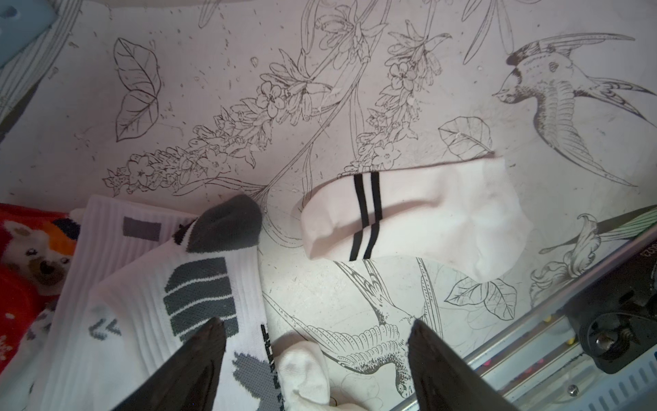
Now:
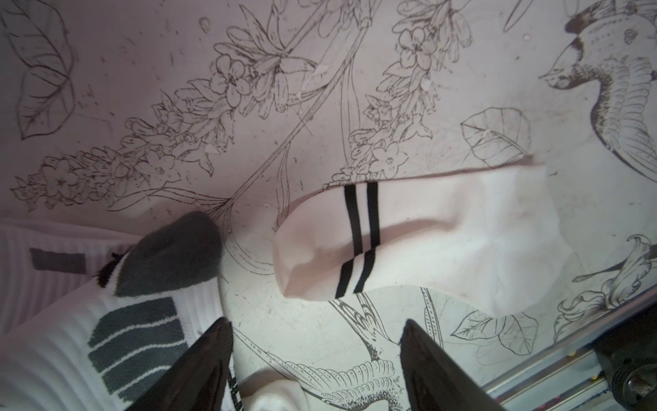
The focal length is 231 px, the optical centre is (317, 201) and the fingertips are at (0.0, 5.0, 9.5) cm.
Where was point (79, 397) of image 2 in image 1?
[155, 333]
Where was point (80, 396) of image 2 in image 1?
[155, 332]
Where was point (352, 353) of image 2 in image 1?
[363, 318]
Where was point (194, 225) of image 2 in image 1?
[242, 202]
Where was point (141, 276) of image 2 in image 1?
[206, 237]
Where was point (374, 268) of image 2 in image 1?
[378, 237]
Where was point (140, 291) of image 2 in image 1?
[204, 249]
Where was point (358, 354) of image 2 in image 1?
[368, 319]
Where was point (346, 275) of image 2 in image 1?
[357, 242]
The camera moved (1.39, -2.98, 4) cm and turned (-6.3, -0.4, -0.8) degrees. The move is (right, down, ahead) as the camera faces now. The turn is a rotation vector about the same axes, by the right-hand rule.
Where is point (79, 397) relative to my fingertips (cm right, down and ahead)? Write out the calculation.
Same point in image 1: (155, 333)
Lens distortion: small
With the camera's turn undone = (155, 333) rotated by (6.3, 0.4, 0.8) degrees = (164, 299)
Shift in y = 299 - 397 = -98 px
Pixels from centre = 299 - 201 = 98 px
Depth = (focal length · move down - pixels from centre · move ahead) / shift = (231 · (-2.98) - 98 · 4) / (-98) = (-688.38 - 392) / (-98) = -1080.38 / (-98) = 11.0 cm
Right of the camera ≈ -11.4 cm
Down from the camera ≈ 8.8 cm
Offset = (right, down, depth) - fingertips = (-11.4, 8.8, 11.0) - (0.0, 5.0, 9.5) = (-11.4, 3.8, 1.5) cm
Between the fingers? no
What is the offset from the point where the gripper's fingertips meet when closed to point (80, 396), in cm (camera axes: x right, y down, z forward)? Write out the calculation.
Same point in image 1: (155, 332)
Lens distortion: small
With the camera's turn undone = (155, 332) rotated by (6.3, 0.4, 0.8) degrees = (164, 298)
Shift in y = 298 - 396 = -98 px
Pixels from centre = 298 - 201 = 97 px
Depth = (focal length · move down - pixels from centre · move ahead) / shift = (231 · (-2.98) - 97 · 4) / (-98) = (-688.38 - 388) / (-98) = -1076.38 / (-98) = 11.0 cm
Right of the camera ≈ -11.3 cm
Down from the camera ≈ 8.7 cm
Offset = (right, down, depth) - fingertips = (-11.3, 8.7, 11.0) - (0.0, 5.0, 9.5) = (-11.3, 3.7, 1.5) cm
Between the fingers? no
